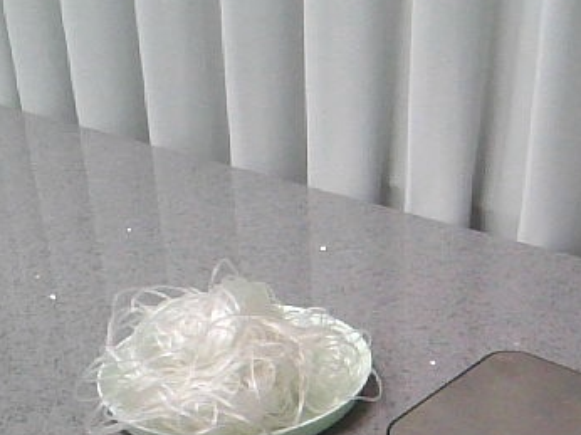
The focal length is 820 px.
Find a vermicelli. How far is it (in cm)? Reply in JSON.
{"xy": [220, 360], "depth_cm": 50.8}
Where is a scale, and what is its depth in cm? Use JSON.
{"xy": [539, 432], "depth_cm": 48.4}
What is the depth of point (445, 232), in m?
0.874
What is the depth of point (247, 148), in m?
1.044
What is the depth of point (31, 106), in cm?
123.7
